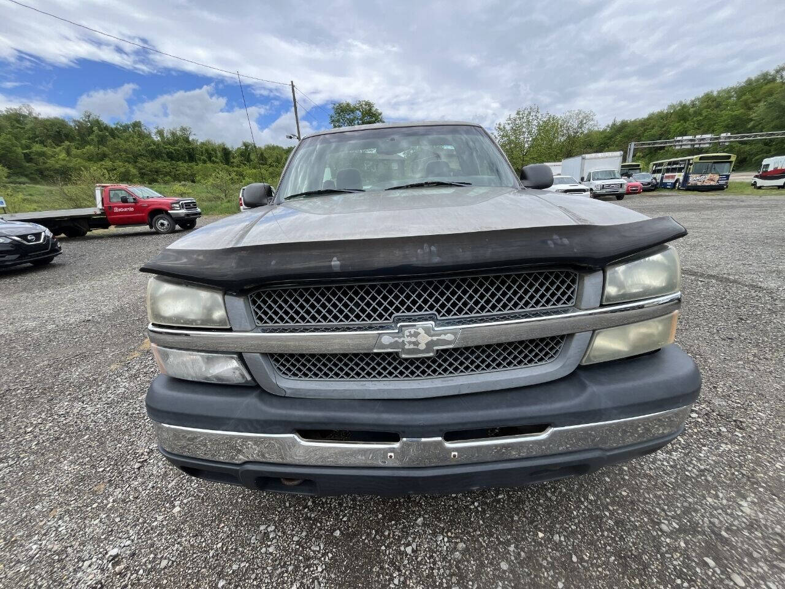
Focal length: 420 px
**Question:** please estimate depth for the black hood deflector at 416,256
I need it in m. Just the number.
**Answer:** 1.37

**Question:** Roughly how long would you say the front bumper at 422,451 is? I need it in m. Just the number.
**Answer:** 1.82

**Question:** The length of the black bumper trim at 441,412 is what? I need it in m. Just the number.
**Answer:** 1.89

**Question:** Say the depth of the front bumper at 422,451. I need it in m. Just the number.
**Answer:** 1.43

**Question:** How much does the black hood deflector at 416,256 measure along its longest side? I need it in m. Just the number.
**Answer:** 1.82

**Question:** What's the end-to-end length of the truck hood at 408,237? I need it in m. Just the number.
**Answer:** 1.88

